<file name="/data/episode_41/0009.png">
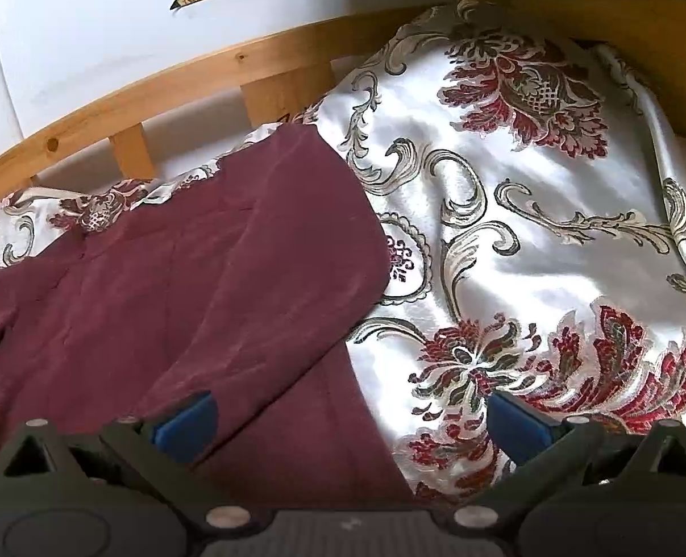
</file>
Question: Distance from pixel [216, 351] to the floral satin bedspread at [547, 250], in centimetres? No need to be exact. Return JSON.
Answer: {"answer_cm": 21}

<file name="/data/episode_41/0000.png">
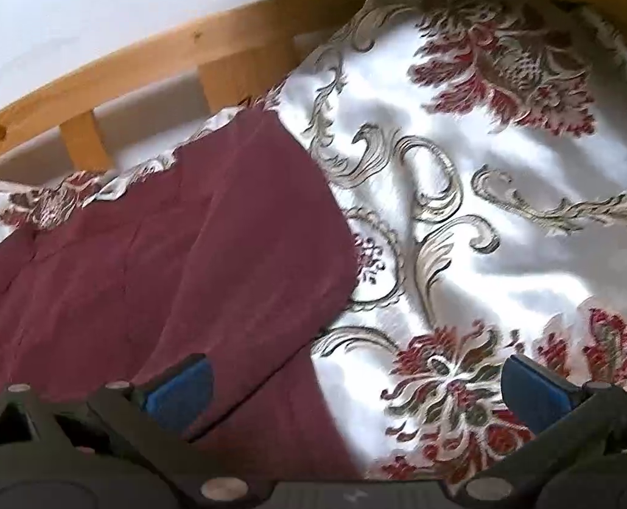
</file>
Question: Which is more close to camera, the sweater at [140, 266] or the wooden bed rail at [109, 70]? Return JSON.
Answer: {"answer": "sweater"}

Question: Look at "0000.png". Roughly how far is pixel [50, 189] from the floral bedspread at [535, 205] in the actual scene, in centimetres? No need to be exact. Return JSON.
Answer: {"answer_cm": 53}

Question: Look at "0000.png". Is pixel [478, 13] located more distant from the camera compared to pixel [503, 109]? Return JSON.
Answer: {"answer": true}

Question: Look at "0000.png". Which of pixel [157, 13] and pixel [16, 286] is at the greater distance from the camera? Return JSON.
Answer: {"answer": "pixel [157, 13]"}

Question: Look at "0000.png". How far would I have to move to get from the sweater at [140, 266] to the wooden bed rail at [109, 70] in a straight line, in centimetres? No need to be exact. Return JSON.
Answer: {"answer_cm": 29}

